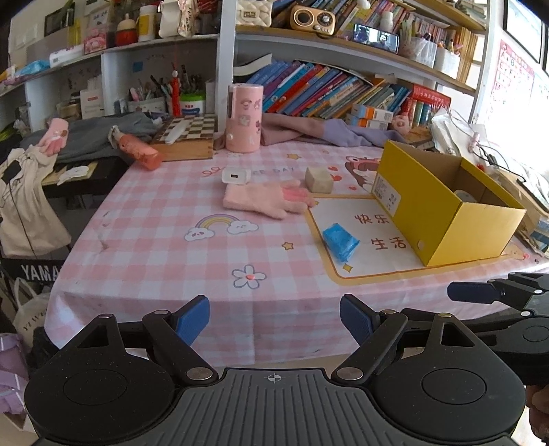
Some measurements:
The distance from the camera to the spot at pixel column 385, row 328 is 83 millimeters.
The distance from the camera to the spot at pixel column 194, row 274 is 283 millimeters.
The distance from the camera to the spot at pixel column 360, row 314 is 111 millimeters.
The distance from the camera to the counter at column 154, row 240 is 319 millimeters.
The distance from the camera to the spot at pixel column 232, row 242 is 333 millimeters.
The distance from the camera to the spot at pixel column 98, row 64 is 657 millimeters.
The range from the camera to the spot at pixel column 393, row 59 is 602 millimeters.
